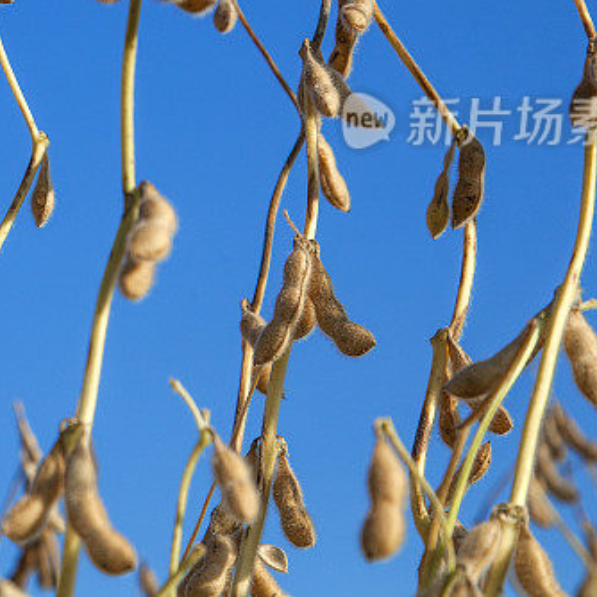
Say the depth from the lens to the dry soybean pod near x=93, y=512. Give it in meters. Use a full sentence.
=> The dry soybean pod near x=93, y=512 has a depth from the camera of 0.578 m.
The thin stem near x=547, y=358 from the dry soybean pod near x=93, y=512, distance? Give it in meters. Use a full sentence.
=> As the crow flies, the thin stem near x=547, y=358 to the dry soybean pod near x=93, y=512 is 0.166 m.
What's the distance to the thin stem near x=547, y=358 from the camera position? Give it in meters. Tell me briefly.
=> The thin stem near x=547, y=358 sits 0.652 m from the camera.
